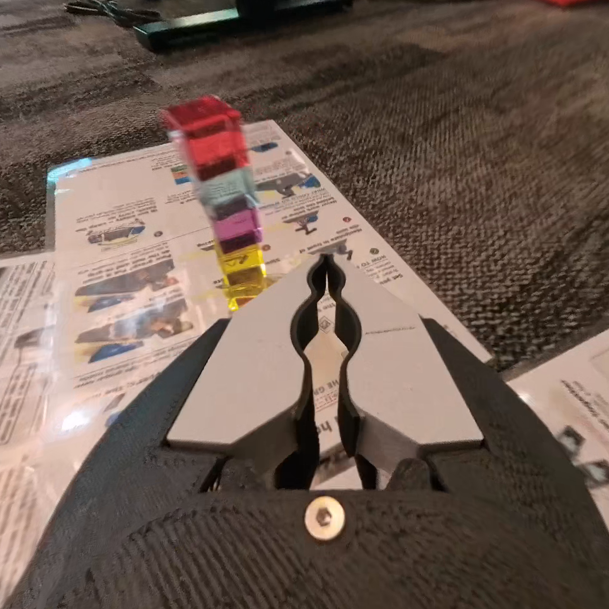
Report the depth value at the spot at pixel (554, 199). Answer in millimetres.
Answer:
336 mm.
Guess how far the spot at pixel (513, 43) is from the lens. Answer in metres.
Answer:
0.653 m.
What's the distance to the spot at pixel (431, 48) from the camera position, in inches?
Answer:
25.4 in.
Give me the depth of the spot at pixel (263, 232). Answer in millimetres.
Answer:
332 mm.
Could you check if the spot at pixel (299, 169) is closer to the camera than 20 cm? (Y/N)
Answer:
N.
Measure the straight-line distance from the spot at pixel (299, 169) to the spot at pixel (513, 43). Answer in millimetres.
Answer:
658 mm.
